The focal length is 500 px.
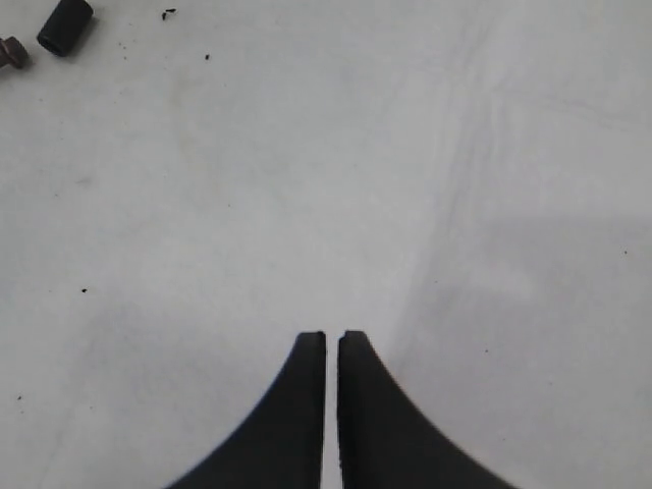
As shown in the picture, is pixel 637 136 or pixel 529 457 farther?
pixel 637 136

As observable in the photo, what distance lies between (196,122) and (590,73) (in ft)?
0.754

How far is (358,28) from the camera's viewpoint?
0.303 metres

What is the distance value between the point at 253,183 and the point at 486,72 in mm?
151

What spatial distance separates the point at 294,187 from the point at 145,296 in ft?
0.313

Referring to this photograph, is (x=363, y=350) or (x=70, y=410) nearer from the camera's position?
(x=363, y=350)

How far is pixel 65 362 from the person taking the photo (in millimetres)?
243

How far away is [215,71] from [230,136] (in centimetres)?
4.4

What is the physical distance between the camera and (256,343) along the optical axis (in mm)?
246

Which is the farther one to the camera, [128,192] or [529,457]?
[128,192]

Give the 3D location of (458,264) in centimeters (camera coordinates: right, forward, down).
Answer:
(6.6, 25.7, 2.2)

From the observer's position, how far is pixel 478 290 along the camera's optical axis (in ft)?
0.830

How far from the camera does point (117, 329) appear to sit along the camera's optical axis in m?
0.248

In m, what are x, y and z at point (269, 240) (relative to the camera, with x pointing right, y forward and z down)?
(-0.033, 0.262, 0.010)

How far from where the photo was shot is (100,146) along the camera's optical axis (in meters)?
0.280

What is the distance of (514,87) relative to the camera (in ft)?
0.950

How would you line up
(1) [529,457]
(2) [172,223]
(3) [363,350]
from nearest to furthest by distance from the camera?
(3) [363,350], (1) [529,457], (2) [172,223]

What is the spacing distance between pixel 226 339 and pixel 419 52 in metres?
0.197

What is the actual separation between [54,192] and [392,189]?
183 mm

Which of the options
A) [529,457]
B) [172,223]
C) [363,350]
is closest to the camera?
[363,350]

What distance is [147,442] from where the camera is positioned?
0.760ft

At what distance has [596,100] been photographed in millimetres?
286

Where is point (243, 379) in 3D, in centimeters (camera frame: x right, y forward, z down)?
(-4.2, 24.0, 7.6)
